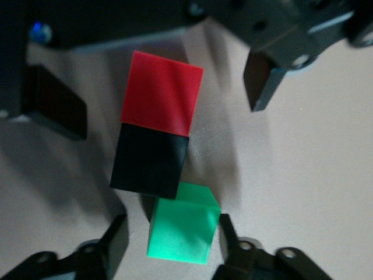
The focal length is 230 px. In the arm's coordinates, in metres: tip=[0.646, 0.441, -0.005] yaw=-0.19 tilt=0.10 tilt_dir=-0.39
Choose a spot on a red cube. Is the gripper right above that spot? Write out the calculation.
Red cube: pixel (162, 94)
Where the gripper would land: (173, 223)
Gap right in the picture ≈ -0.005 m
Gap up in the picture ≈ 0.089 m
Picture right, in the arm's axes = (cos(yaw), sin(yaw)) = (cos(-0.19), sin(-0.19)) = (0.982, -0.189)
Picture up, in the arm's axes = (-sin(yaw), cos(yaw)) = (0.189, 0.982)
Move = gap right * picture right + gap up * picture up = -0.005 * (0.982, -0.189) + 0.089 * (0.189, 0.982) = (0.012, 0.088) m
Goal = tip + move = (0.646, 0.441) + (0.012, 0.088) = (0.658, 0.529) m
Length of the move = sqrt(0.012^2 + 0.088^2) = 0.089 m
Lined up (within 0.02 m)? 0.089 >= 0.02, so no
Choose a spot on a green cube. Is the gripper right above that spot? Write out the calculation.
Green cube: pixel (184, 227)
Where the gripper would land: (173, 223)
Gap right in the picture ≈ 0.005 m
Gap up in the picture ≈ 0.015 m
Picture right, in the arm's axes = (cos(yaw), sin(yaw)) = (cos(-0.19), sin(-0.19)) = (0.982, -0.189)
Picture up, in the arm's axes = (-sin(yaw), cos(yaw)) = (0.189, 0.982)
Move = gap right * picture right + gap up * picture up = 0.005 * (0.982, -0.189) + 0.015 * (0.189, 0.982) = (0.008, 0.014) m
Goal = tip + move = (0.646, 0.441) + (0.008, 0.014) = (0.654, 0.455) m
Length of the move = sqrt(0.008^2 + 0.014^2) = 0.016 m
Lined up (within 0.02 m)? 0.016 < 0.02, so yes
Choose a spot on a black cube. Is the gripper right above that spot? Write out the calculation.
Black cube: pixel (148, 160)
Where the gripper would land: (173, 223)
Gap right in the picture ≈ -0.013 m
Gap up in the picture ≈ 0.055 m
Picture right, in the arm's axes = (cos(yaw), sin(yaw)) = (cos(-0.19), sin(-0.19)) = (0.982, -0.189)
Picture up, in the arm's axes = (-sin(yaw), cos(yaw)) = (0.189, 0.982)
Move = gap right * picture right + gap up * picture up = -0.013 * (0.982, -0.189) + 0.055 * (0.189, 0.982) = (-0.002, 0.056) m
Goal = tip + move = (0.646, 0.441) + (-0.002, 0.056) = (0.644, 0.497) m
Length of the move = sqrt((-0.002)^2 + 0.056^2) = 0.056 m
Lined up (within 0.02 m)? 0.056 >= 0.02, so no
